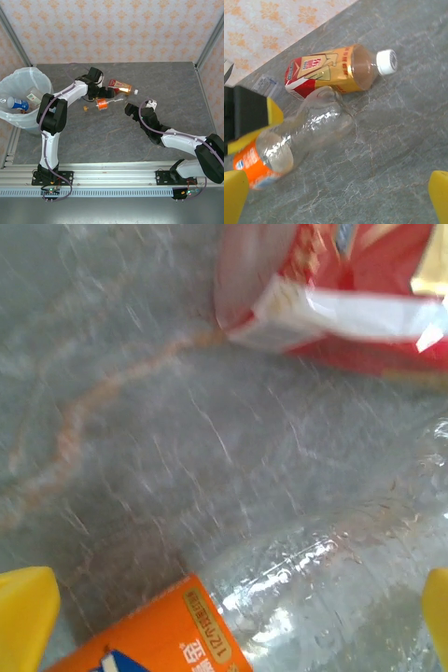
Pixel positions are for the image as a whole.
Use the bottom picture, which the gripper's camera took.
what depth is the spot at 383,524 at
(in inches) 6.5 in
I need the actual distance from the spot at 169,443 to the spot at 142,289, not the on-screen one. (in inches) 2.1 in
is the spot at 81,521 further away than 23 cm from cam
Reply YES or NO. NO
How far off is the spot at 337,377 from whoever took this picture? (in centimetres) 15.2 cm
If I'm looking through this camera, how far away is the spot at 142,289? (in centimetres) 12.4 cm
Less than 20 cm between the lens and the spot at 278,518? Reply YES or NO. YES
